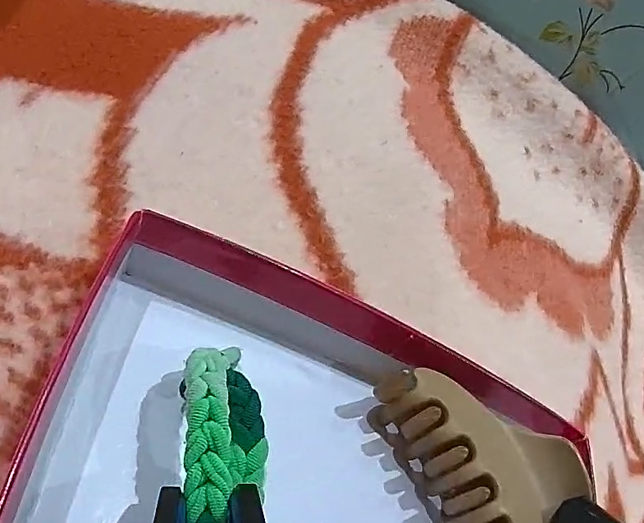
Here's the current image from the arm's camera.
closer: pixel (x=605, y=158) or pixel (x=124, y=30):
Pixel (x=124, y=30)
which nearer pixel (x=85, y=130) vs pixel (x=515, y=97):
Pixel (x=85, y=130)
pixel (x=279, y=227) camera depth:
0.226 m
camera depth of pixel (x=274, y=111):
0.265 m
depth to pixel (x=605, y=252):
0.405 m
Euclidean distance pixel (x=85, y=130) to pixel (x=605, y=158):
0.416 m
